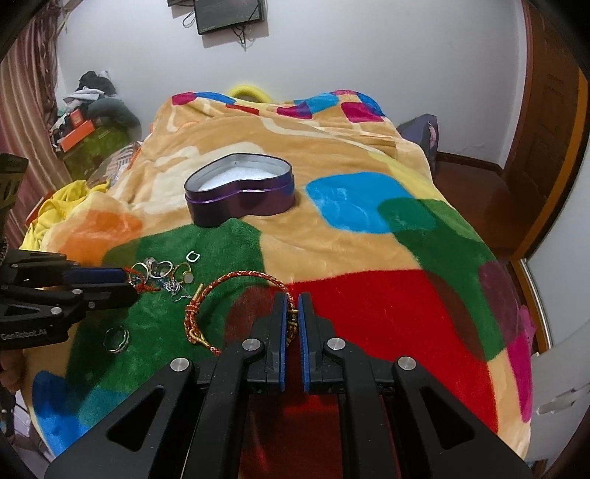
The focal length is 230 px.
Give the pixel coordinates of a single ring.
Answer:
(116, 339)

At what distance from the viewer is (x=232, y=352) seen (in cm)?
7.3

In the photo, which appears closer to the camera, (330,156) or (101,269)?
(101,269)

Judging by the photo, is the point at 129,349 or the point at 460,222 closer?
the point at 129,349

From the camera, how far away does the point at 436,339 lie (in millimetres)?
100

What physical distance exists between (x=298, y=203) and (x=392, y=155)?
1.034ft

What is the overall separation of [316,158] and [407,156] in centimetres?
26.8

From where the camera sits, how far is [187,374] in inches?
2.37

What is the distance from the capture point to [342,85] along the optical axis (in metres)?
1.119

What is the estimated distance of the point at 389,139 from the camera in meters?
0.405

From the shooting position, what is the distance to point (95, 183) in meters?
0.806

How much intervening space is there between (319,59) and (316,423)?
1500mm

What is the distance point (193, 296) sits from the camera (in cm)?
14.0

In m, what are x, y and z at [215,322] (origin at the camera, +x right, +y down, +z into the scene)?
(-0.043, 0.047, 0.127)

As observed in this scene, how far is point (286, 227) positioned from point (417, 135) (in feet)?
4.308

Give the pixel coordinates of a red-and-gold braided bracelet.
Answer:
(236, 291)

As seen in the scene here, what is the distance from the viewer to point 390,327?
0.359 ft

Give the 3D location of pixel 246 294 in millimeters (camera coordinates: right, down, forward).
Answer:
(-26, 32, 139)

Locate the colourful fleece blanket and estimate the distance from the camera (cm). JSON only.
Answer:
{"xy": [369, 258], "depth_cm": 14.5}

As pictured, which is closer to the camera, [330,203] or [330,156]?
[330,203]
